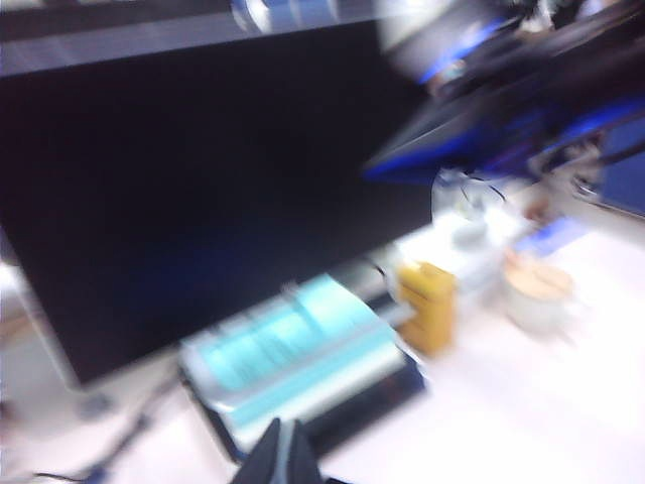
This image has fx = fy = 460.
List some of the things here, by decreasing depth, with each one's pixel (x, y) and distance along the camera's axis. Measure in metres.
1. white mug: [538, 295]; 0.715 m
2. yellow box: [429, 289]; 0.667 m
3. black monitor: [146, 203]; 0.455 m

